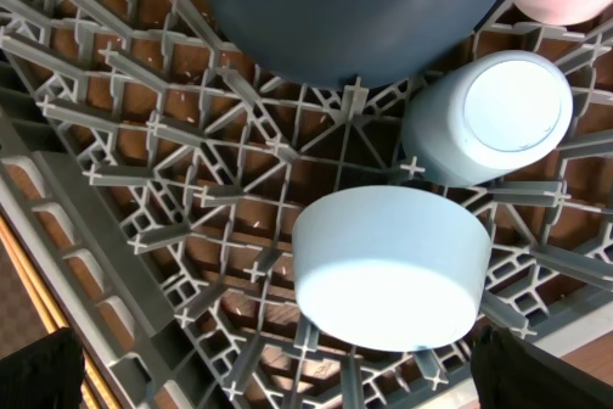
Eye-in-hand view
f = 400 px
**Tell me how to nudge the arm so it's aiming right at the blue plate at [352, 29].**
Right: 4.1cm and up: 7.5cm

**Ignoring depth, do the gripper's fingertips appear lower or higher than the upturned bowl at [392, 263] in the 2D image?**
Lower

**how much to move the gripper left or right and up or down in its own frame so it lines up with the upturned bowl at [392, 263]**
Right: 5.9cm and down: 2.7cm

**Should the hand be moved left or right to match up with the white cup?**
Right

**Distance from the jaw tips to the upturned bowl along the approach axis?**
9.1cm

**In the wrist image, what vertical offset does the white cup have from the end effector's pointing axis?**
Up: 3.7cm

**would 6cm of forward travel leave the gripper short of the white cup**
Yes

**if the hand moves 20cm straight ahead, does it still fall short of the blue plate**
No

